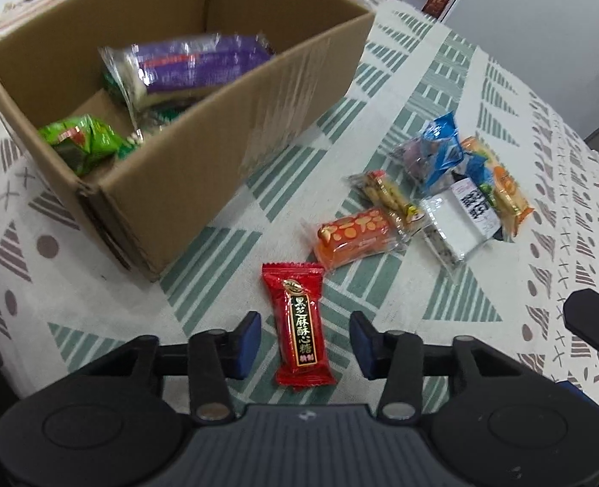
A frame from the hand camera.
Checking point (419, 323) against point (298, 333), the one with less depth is point (298, 333).
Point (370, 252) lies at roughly 18.5 cm from the camera.
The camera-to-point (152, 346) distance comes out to 8.7 cm.
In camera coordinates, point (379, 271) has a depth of 19.1 cm.
